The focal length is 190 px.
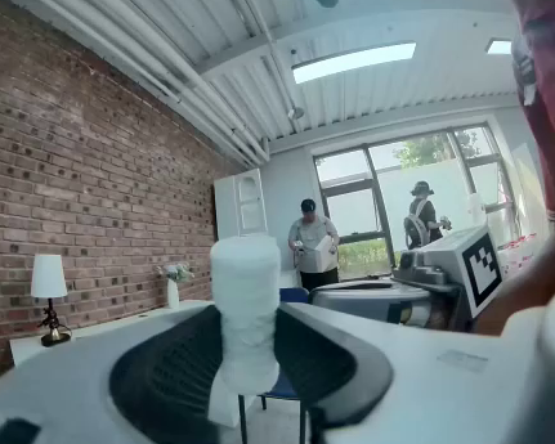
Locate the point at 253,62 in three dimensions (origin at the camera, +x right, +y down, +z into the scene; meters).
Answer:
(-0.188, -1.650, 1.652)

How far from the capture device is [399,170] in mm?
3050

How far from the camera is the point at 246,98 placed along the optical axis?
2135mm

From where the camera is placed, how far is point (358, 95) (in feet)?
7.947

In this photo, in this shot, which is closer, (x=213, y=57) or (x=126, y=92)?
(x=126, y=92)

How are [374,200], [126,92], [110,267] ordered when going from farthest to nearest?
[374,200], [126,92], [110,267]

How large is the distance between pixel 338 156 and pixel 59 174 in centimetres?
359.1

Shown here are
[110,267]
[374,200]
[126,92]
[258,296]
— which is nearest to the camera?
[258,296]

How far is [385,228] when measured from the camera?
119.81 inches

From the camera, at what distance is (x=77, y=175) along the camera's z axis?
71.8 centimetres

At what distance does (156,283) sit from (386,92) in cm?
357.7

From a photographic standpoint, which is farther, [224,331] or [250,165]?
[250,165]

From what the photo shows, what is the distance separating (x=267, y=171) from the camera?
10.842ft

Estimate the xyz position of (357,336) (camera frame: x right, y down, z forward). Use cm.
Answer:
(3.1, 4.2, 6.7)

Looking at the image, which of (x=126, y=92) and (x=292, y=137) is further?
(x=292, y=137)

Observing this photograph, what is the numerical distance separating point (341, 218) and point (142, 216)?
290.6 centimetres

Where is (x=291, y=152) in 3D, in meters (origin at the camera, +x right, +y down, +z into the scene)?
(0.263, -1.181, 3.238)

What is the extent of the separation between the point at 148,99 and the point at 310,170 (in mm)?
2492

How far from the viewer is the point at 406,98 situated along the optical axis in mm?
2522

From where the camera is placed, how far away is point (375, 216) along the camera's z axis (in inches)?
122.71

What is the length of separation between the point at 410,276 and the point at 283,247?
291.7cm

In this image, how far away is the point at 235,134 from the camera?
2294 millimetres

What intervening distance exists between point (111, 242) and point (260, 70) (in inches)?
85.30
